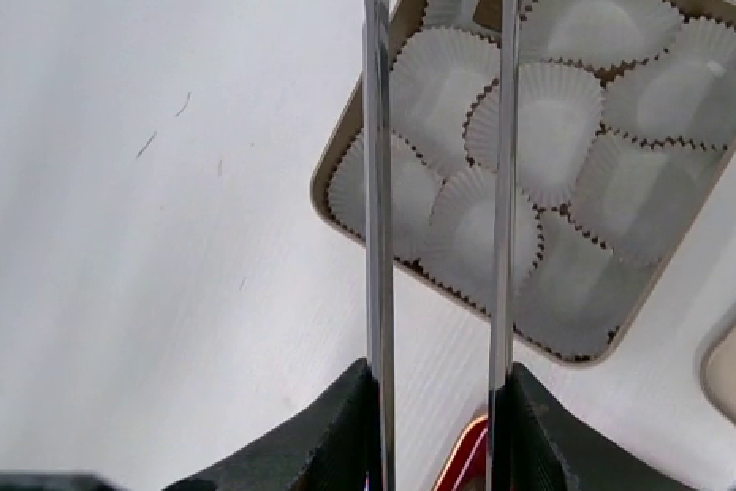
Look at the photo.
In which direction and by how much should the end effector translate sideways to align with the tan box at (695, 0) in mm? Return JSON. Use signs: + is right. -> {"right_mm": 124}
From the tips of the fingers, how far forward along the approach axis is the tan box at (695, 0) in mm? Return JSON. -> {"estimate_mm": 230}
